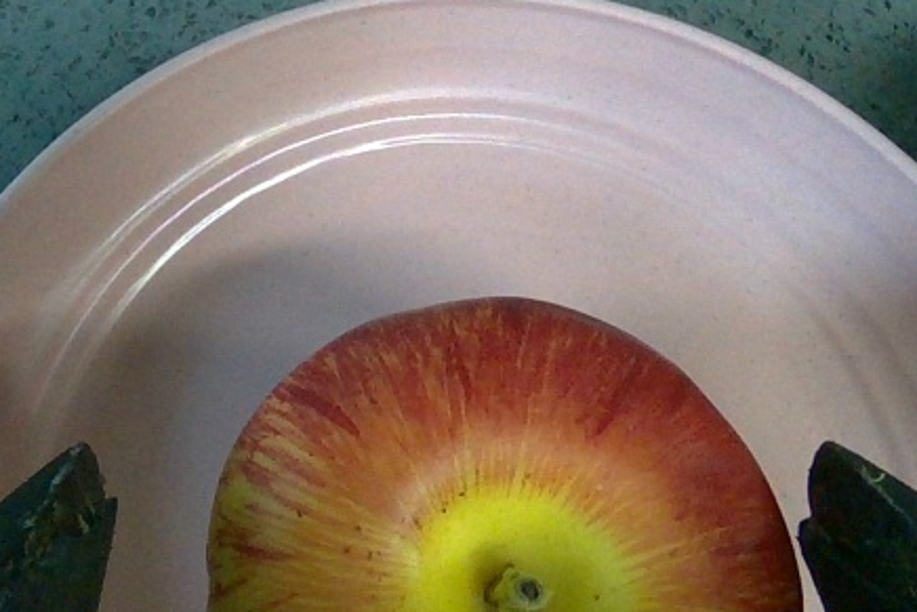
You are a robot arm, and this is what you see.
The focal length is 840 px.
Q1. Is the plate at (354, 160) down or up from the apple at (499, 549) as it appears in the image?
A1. Up.

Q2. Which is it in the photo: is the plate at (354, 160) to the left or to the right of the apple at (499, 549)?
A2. Left.

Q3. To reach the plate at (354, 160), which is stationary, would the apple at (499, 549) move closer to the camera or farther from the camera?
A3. Farther.

